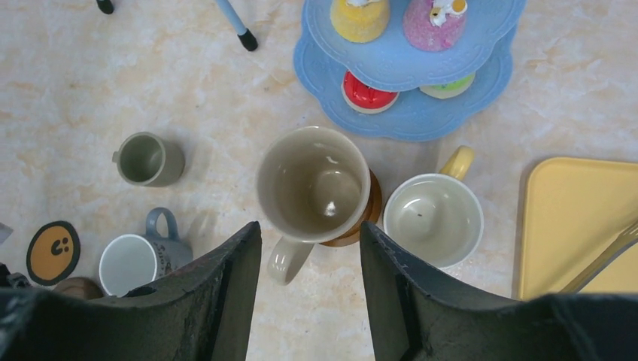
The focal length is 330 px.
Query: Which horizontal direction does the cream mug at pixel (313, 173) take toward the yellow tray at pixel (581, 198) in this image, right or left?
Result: Right.
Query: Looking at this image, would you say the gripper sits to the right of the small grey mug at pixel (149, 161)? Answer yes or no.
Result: Yes.
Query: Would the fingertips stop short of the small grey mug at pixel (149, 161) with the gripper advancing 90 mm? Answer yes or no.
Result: Yes.
